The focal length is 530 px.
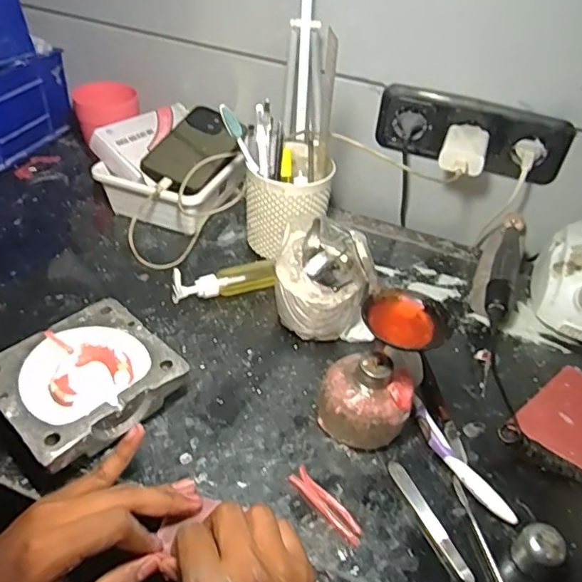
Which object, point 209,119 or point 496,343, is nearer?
point 496,343

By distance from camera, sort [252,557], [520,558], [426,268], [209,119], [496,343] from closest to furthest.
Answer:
1. [252,557]
2. [520,558]
3. [496,343]
4. [426,268]
5. [209,119]

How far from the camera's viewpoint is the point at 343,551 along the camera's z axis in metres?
0.382

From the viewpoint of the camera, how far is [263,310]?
56.1 centimetres

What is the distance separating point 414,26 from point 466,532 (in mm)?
515

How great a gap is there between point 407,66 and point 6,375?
20.49 inches

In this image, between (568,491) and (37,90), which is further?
(37,90)

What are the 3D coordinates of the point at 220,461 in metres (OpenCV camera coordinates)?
(-0.056, 0.136, 0.428)

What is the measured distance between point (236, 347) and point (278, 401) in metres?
0.074

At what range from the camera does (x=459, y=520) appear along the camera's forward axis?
0.408 metres

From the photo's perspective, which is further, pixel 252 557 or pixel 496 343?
pixel 496 343

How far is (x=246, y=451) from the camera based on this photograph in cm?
43.7

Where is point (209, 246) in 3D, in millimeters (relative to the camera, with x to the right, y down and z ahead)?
(-97, -52, 635)

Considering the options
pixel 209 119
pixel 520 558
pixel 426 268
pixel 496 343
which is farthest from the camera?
pixel 209 119

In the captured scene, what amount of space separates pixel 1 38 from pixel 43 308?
1.249 ft

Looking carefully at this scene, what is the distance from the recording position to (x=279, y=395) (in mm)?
481

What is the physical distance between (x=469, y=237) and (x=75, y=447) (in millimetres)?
517

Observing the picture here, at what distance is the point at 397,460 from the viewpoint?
44.1cm

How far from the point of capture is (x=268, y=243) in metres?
0.599

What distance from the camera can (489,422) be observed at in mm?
476

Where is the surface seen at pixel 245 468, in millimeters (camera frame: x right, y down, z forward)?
(-36, 141, 426)

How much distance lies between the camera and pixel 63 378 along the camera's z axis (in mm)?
426

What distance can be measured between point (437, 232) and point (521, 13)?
0.266 metres
